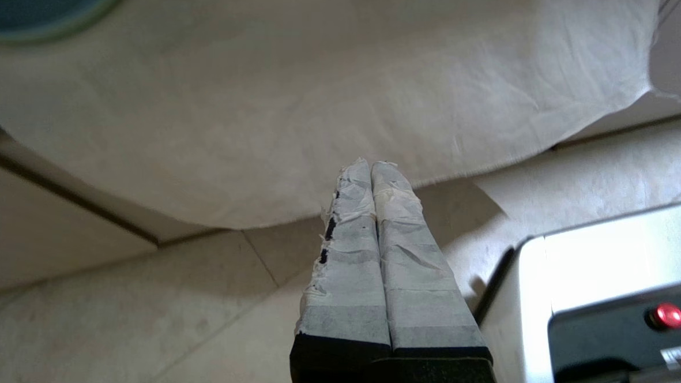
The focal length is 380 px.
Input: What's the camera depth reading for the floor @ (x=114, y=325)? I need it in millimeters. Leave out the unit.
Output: 736
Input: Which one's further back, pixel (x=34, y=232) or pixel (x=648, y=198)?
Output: pixel (x=648, y=198)
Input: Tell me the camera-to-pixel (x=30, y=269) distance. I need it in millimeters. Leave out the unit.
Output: 679
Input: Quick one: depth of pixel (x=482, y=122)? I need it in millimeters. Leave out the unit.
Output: 451
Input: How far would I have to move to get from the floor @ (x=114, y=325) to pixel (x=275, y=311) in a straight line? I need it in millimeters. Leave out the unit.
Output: 332
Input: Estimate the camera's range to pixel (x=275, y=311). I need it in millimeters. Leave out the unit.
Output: 710
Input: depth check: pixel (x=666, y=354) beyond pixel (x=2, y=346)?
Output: No.
